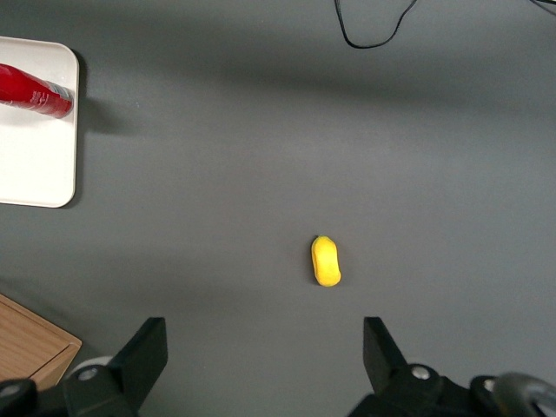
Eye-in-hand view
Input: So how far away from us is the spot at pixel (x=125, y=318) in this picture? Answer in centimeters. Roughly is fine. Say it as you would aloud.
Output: Fifty-nine centimetres
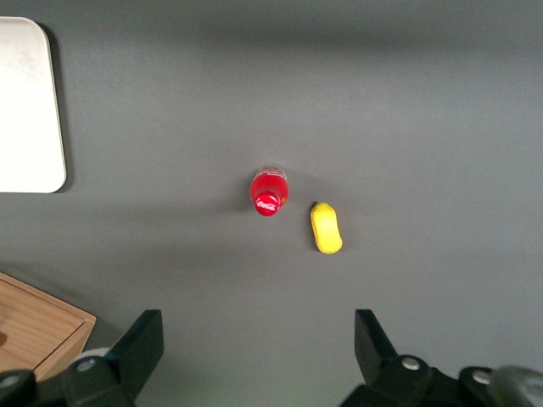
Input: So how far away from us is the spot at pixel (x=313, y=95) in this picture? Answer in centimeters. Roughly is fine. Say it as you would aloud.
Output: Fifty-two centimetres
